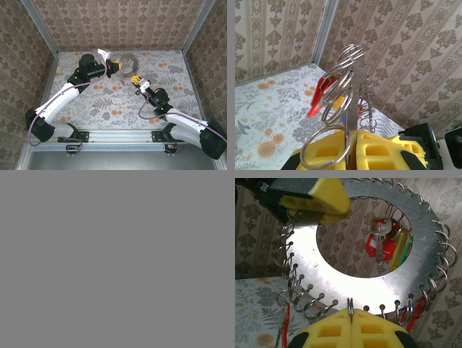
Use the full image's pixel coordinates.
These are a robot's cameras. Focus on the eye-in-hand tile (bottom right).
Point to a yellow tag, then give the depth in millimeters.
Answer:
(400, 250), 136 millimeters

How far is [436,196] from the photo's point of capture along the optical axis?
0.51m

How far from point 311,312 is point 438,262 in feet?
1.73

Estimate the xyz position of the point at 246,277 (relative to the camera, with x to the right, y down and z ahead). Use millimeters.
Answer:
(-520, 75, 691)

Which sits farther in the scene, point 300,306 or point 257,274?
point 257,274

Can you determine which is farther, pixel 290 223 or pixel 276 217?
pixel 276 217

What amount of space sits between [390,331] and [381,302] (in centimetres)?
4.0

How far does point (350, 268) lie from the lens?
72.3cm

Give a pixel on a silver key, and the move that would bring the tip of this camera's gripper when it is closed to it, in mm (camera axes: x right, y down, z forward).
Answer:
(378, 234), offset (32, -67, 61)

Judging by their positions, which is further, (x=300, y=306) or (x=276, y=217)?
(x=300, y=306)

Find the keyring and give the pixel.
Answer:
[341, 280]

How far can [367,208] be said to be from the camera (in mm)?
675

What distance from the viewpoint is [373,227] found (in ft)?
0.52

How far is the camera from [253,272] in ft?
2.32

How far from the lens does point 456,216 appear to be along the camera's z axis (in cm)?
47.6

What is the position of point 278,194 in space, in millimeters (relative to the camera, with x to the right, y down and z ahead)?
(-60, -58, 116)

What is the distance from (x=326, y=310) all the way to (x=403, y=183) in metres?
0.65

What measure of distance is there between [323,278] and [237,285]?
0.62 meters

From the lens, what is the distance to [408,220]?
5.05 inches

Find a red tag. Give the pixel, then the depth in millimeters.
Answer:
(386,249), 157 millimeters

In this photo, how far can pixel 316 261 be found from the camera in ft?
0.38
